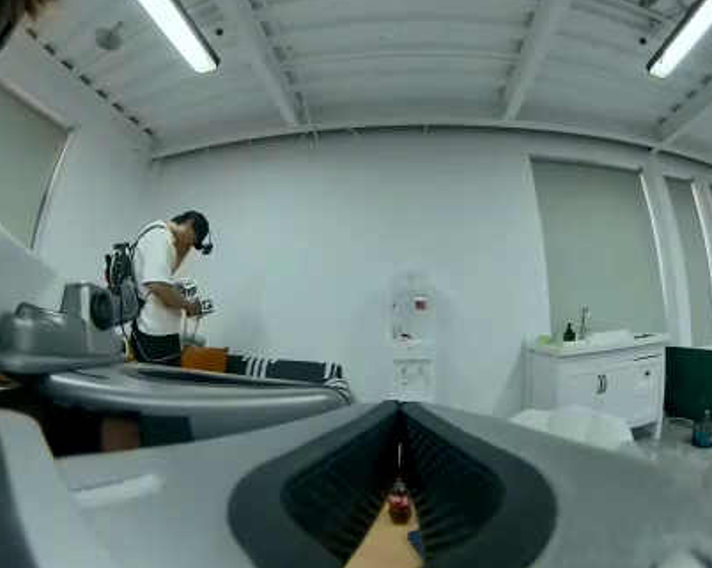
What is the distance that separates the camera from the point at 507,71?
1520mm

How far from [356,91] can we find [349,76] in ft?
0.534

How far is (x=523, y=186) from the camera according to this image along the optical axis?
1.932m

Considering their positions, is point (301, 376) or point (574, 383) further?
point (301, 376)

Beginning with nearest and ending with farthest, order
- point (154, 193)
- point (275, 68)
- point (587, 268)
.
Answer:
1. point (275, 68)
2. point (587, 268)
3. point (154, 193)

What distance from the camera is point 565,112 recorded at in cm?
174.0

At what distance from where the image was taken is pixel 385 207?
2127 millimetres

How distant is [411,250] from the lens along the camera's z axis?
80.33 inches

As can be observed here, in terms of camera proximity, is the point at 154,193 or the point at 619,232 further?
the point at 154,193

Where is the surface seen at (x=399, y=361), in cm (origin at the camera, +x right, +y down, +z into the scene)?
(26.6, 49.8, 165.1)

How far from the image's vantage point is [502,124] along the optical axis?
74.28 inches

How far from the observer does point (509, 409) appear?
5.674ft

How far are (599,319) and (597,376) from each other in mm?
824

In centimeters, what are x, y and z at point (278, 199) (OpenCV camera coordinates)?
(-70.3, -75.2, 233.3)

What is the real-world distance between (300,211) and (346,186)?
1.476ft

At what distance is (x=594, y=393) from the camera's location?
4.008 feet

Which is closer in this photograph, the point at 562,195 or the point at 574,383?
the point at 574,383

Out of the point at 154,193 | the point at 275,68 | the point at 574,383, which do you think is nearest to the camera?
the point at 574,383

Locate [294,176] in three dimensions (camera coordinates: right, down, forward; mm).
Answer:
(-573, -971, 2334)

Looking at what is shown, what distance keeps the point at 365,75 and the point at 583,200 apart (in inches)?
89.25

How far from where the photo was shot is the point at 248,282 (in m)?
2.287

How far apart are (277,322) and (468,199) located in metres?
1.875

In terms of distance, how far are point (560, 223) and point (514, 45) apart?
152.8 centimetres
